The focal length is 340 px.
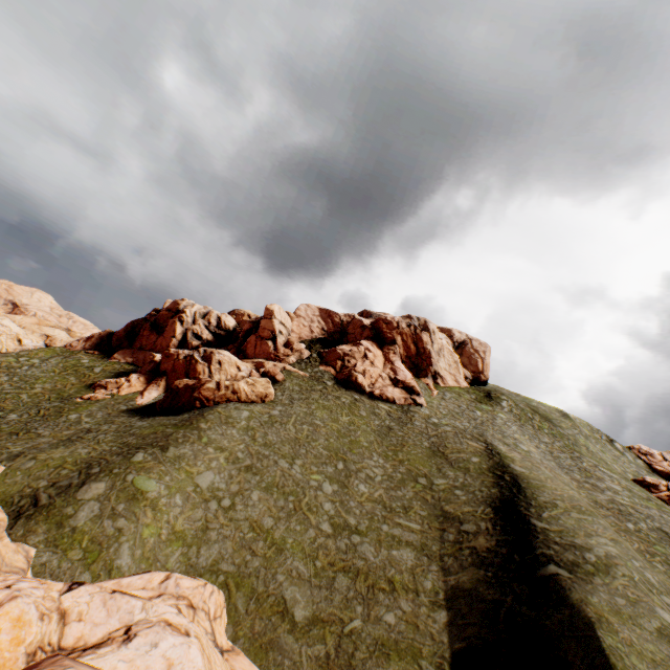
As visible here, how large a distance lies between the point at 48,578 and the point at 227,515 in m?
8.56

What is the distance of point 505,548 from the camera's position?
64.8 feet

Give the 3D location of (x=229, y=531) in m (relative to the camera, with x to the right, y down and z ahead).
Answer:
(-6.27, 11.70, 19.97)

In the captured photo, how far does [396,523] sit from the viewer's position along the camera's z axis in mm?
23125

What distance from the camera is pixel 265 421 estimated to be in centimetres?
3162

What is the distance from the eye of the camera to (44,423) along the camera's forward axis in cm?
2875

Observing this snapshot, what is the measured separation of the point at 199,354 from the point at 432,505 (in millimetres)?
31498

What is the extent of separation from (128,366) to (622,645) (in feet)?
171

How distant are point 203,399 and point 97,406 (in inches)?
447

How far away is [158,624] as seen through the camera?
34.8 feet

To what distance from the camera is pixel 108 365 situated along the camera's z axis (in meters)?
45.4

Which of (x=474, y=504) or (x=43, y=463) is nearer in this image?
(x=43, y=463)

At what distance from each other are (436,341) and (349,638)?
46654 mm

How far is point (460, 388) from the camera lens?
178ft

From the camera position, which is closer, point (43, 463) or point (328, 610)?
point (328, 610)

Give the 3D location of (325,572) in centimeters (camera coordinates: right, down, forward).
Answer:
(-56, 1326, 1873)

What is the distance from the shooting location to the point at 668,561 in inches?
1001

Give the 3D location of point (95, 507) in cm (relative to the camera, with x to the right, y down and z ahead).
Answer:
(-1308, 941, 1831)

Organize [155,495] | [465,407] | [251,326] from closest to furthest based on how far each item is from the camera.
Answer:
[155,495] → [465,407] → [251,326]

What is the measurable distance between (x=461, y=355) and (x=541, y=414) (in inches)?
618

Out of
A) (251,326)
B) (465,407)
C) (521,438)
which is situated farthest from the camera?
(251,326)

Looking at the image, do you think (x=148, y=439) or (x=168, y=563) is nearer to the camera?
(x=168, y=563)

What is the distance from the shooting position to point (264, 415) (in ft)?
108
